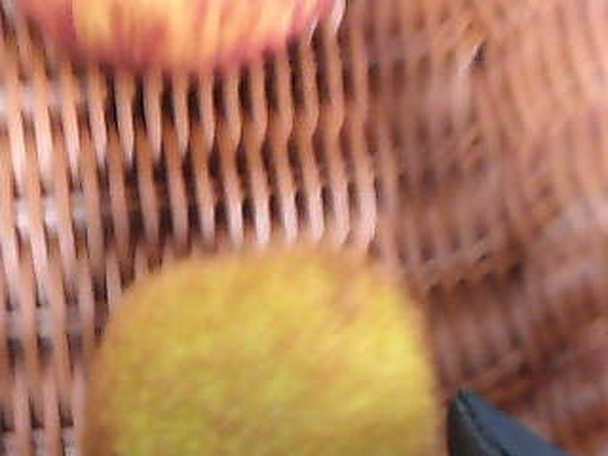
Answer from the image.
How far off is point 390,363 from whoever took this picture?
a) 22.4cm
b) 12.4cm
b
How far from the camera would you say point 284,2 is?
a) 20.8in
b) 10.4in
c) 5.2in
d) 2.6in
c
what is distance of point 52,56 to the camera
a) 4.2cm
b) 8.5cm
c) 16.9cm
c
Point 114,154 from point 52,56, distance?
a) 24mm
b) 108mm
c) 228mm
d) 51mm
a
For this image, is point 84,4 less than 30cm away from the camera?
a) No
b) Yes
b
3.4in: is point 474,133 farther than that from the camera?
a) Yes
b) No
a
